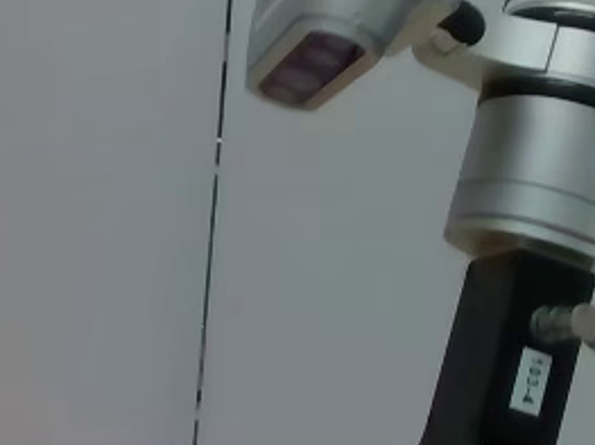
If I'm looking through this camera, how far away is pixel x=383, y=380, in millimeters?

907 millimeters.

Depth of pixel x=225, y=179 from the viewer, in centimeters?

95.5 centimeters.

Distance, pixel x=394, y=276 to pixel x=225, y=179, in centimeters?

14.0 centimeters.

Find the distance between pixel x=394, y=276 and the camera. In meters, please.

0.909 meters.

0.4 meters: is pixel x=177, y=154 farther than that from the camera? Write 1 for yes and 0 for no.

1

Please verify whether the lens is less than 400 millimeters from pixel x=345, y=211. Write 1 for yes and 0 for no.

0

